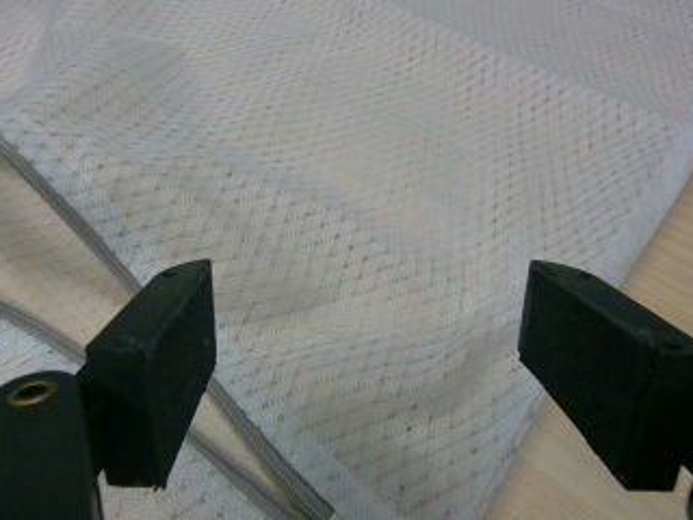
From the viewpoint of this photo, the surface at (451, 66) is 24.5 centimetres away.
Looking at the surface at (252, 423) and the surface at (410, 213), what sits nearer the lens is the surface at (252, 423).
The estimated depth of the surface at (600, 241) from the camera is 18.4 centimetres.
The distance between the camera and the surface at (665, 152) comes out to 21.1 centimetres.
From the viewpoint of this photo, the surface at (507, 497) is 13.1 centimetres away.
